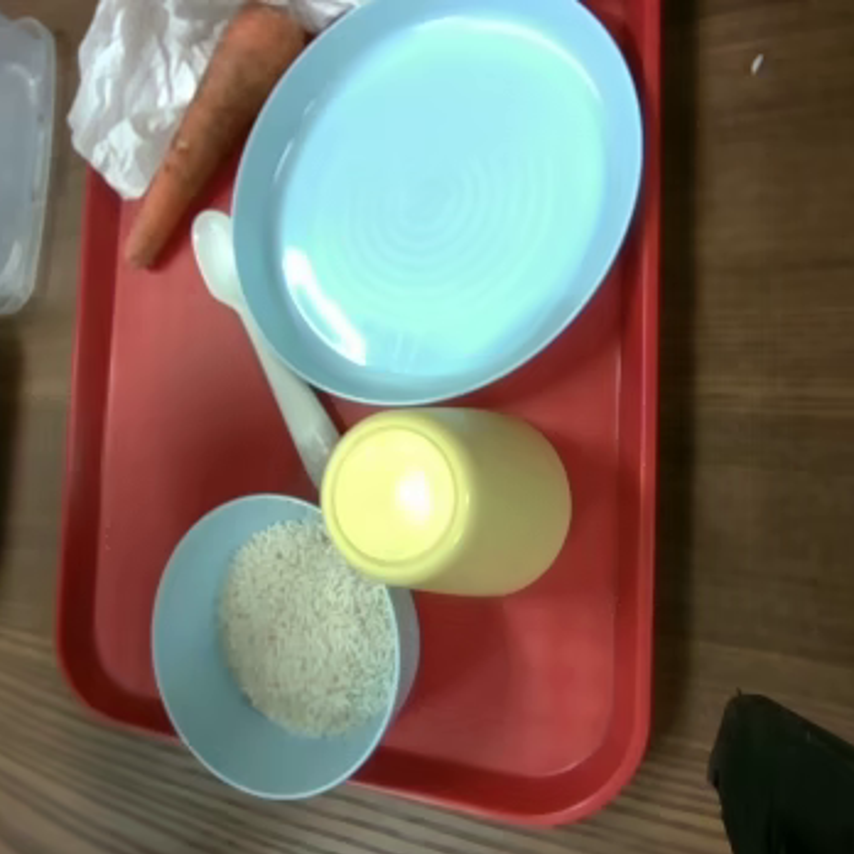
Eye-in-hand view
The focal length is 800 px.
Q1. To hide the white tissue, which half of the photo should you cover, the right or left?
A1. Left

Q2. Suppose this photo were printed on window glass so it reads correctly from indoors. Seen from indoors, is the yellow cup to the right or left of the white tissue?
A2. Right

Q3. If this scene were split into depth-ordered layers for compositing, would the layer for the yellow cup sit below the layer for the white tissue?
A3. No

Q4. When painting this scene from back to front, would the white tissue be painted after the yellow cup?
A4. No

